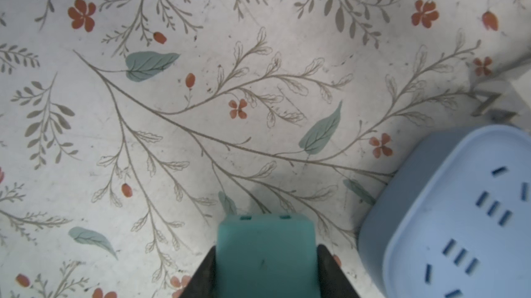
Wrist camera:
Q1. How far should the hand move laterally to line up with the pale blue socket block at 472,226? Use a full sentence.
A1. The TCP must translate sideways to align with the pale blue socket block at 472,226, by 0.093 m right.

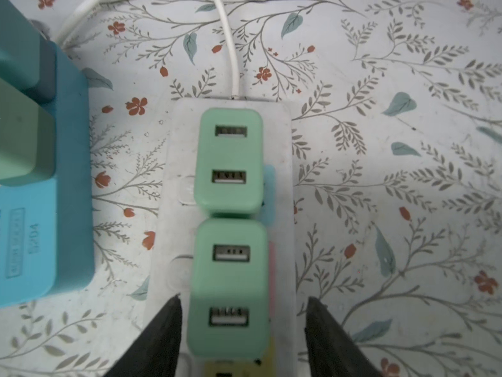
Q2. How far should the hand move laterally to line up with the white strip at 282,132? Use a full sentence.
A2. The TCP must translate sideways to align with the white strip at 282,132, by 0.026 m right.

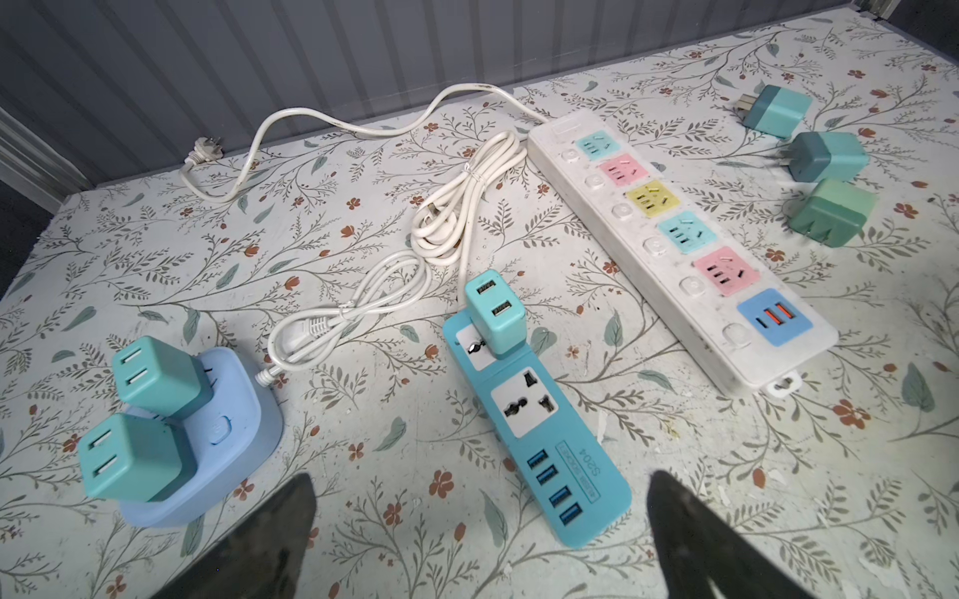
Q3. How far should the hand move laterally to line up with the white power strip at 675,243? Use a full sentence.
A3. The TCP must translate sideways to align with the white power strip at 675,243, by 0.161 m right.

